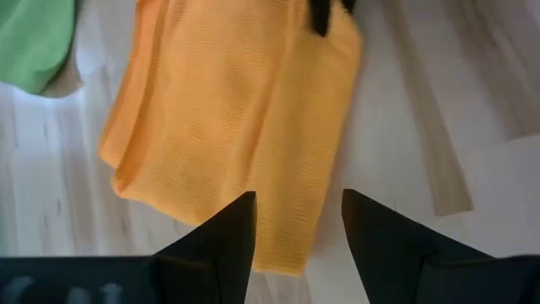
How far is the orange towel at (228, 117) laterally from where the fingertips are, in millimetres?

Probably 37 mm to the left.

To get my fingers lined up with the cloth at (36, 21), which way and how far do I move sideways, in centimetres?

25 cm to the left, roughly.

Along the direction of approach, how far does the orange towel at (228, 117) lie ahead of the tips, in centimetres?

6 cm.

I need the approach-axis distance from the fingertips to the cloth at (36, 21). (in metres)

The cloth at (36, 21) is 0.20 m ahead.

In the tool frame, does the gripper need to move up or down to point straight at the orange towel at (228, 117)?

It's up.

